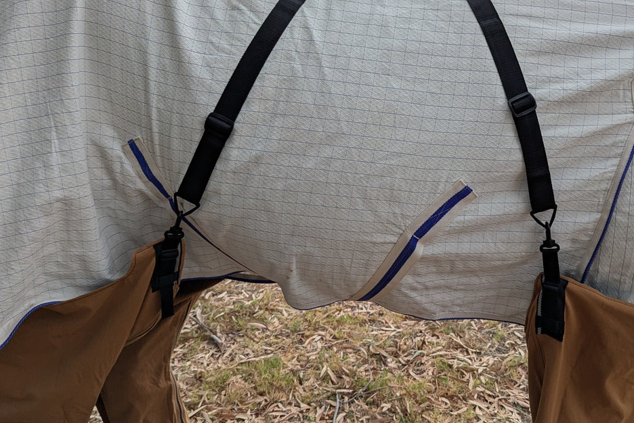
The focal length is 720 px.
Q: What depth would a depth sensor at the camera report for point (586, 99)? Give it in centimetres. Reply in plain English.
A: From the viewpoint of this photo, point (586, 99) is 100.3 cm away.
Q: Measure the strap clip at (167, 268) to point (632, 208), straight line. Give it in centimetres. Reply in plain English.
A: The straight-line distance between the strap clip at (167, 268) and point (632, 208) is 69.7 cm.
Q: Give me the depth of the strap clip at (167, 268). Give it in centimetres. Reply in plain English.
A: In camera coordinates, the strap clip at (167, 268) has a depth of 110.1 cm.
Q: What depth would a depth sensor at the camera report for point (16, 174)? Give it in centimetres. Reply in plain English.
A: The range from the camera to point (16, 174) is 101.5 cm.
